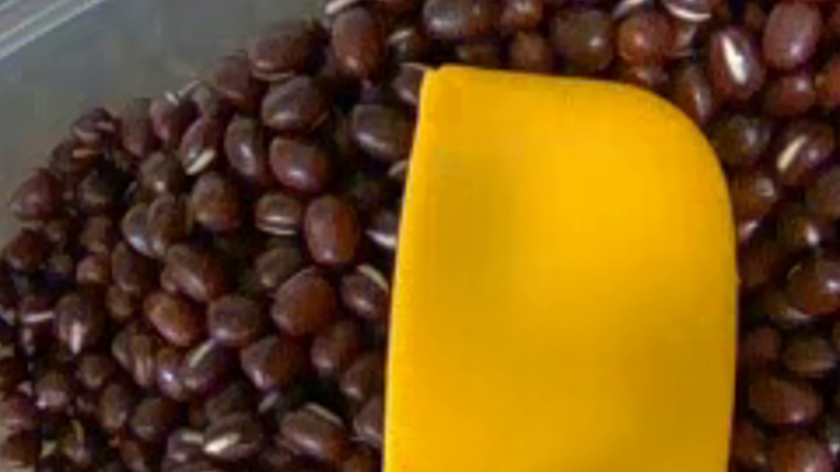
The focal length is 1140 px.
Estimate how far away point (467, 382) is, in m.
0.102
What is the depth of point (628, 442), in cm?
10.2
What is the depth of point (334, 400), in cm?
13.0
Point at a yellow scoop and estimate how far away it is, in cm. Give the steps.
Pixel: (565, 333)
Endpoints: (391, 391), (730, 411)
Apparent size = sqrt((730 - 391)^2 + (411 - 391)^2) = 340 px
True size: about 3.1 cm
Depth = focal length * true size / apparent size = 1140 * 3.1 / 340 = 10.4 cm
